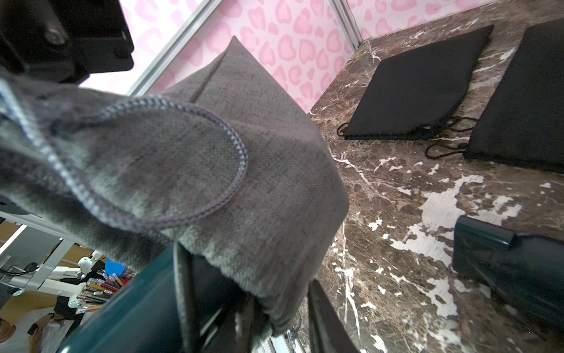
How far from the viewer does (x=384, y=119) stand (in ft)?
1.34

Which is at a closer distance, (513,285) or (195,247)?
(195,247)

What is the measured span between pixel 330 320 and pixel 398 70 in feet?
1.80

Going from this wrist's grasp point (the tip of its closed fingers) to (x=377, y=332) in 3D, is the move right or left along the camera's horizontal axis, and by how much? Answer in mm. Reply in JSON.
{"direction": "right", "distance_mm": 122}

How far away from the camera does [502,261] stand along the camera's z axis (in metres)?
0.17

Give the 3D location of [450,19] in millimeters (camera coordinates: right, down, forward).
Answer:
(401, -346, 464)

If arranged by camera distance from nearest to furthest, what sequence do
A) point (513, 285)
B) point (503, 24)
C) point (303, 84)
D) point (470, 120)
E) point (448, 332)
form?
point (513, 285) → point (448, 332) → point (470, 120) → point (503, 24) → point (303, 84)

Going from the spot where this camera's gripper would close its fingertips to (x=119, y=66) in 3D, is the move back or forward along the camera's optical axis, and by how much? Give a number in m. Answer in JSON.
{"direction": "forward", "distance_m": 0.035}

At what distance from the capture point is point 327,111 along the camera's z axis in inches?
23.71

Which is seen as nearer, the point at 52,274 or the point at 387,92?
the point at 387,92

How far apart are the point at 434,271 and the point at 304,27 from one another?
727 mm

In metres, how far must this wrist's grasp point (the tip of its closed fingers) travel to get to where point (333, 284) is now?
0.26

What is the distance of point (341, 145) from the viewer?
0.48 meters

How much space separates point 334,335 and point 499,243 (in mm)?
212

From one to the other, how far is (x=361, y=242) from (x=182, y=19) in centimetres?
65.9

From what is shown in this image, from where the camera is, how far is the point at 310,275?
96 millimetres

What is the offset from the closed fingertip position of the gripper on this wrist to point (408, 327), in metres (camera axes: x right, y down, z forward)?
(0.150, 0.114, 0.136)

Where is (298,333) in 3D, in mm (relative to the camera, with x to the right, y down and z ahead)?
(29, 229, 310)

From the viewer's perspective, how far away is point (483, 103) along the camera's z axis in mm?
310

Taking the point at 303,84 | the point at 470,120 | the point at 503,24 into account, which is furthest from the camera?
the point at 303,84

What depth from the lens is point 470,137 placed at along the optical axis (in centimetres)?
28.3

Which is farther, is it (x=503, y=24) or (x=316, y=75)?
(x=316, y=75)

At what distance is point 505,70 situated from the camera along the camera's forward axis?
1.035ft

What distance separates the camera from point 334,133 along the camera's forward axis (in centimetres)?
52.3

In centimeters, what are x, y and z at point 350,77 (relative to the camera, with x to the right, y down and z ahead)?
(22.2, -29.2, 61.9)

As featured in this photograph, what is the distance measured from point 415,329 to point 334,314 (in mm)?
238

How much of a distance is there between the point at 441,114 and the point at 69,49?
0.44 m
